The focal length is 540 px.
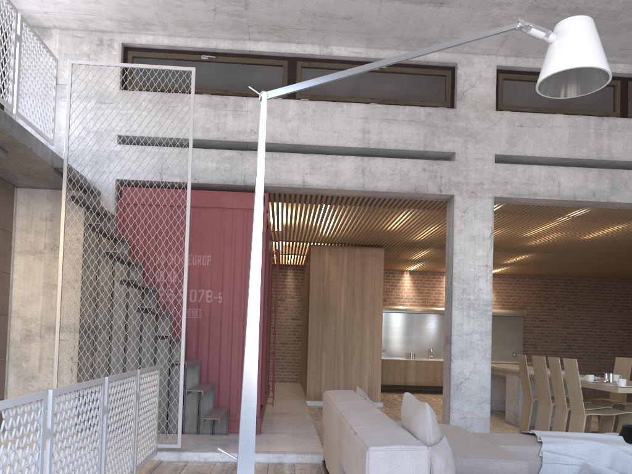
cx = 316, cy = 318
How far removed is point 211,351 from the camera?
6.89m

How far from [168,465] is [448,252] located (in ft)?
14.4

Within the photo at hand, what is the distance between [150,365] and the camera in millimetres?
6727

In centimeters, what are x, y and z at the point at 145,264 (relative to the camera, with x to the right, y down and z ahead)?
(-216, -69, 687)

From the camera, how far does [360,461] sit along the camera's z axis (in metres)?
2.98

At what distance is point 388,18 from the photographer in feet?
20.9

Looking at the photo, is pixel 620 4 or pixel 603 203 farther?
pixel 603 203

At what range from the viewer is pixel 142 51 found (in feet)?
22.8

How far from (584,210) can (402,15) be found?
146 inches

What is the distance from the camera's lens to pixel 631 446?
4880mm

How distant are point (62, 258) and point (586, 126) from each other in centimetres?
670

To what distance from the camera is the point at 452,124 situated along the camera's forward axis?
7.06 meters

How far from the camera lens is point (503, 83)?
723cm

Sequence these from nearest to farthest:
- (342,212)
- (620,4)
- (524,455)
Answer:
(524,455), (620,4), (342,212)

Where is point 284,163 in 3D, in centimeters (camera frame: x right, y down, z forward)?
(-41, -197, 691)

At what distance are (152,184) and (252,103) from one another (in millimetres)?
1646

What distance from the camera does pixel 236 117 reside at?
6.89m

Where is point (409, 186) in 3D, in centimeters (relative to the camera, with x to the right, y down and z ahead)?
(121, -171, 699)

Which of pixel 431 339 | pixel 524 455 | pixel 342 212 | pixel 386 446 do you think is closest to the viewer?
pixel 386 446

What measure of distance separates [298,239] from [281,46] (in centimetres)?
447

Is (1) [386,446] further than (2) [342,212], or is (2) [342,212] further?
(2) [342,212]

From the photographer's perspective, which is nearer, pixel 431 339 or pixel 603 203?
pixel 603 203

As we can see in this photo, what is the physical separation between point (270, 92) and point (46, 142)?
4.86 metres
